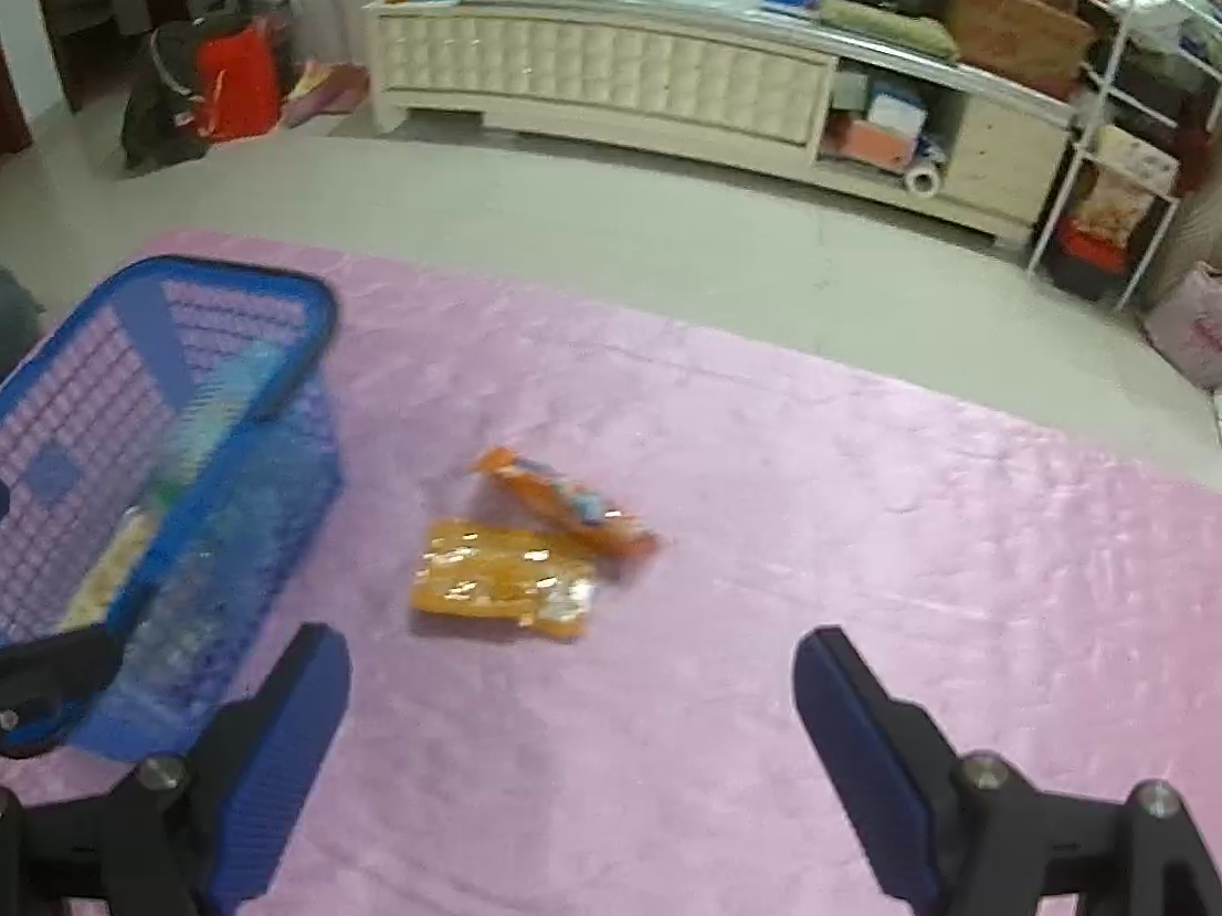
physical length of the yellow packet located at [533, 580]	0.092 meters
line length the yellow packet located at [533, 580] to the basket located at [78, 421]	0.283 meters
